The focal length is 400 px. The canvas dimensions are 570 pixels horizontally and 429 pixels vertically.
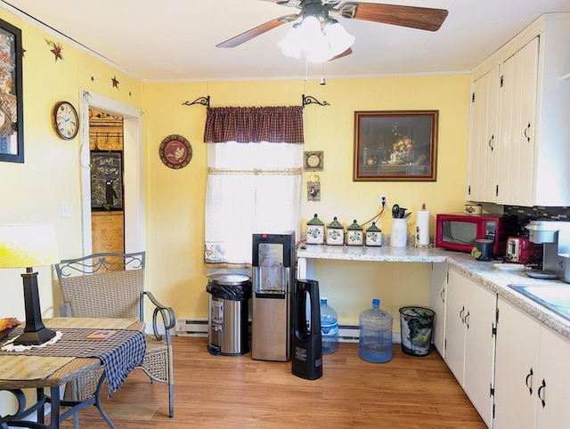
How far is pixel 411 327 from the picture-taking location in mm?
3283

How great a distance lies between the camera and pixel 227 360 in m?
3.22

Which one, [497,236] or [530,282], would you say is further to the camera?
[497,236]

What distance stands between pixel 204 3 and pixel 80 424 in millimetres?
2537

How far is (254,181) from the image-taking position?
3570 millimetres

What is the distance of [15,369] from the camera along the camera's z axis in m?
1.53

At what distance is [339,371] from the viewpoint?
3.03 meters

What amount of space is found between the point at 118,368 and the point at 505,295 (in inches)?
73.9

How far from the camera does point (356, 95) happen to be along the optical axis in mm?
3520

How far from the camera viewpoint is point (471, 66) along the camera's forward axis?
3256 mm

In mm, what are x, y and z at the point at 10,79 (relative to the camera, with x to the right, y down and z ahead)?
(-1506, -740, 2180)

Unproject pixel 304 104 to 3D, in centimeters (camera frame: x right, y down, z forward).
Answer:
(17, -98, 355)

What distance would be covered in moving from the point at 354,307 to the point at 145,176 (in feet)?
7.52

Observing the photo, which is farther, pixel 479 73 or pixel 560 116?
pixel 479 73

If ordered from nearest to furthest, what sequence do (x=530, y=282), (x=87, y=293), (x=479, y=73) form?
(x=530, y=282)
(x=87, y=293)
(x=479, y=73)

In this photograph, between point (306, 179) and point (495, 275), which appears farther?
point (306, 179)

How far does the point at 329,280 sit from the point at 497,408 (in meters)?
1.75

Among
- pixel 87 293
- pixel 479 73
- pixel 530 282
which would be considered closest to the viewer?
pixel 530 282

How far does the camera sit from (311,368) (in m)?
2.88

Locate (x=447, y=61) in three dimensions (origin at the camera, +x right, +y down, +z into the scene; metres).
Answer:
(1.28, -1.20, 3.13)

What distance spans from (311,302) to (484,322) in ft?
3.75

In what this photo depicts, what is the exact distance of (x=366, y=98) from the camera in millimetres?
3514

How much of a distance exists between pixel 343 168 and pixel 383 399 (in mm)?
1887
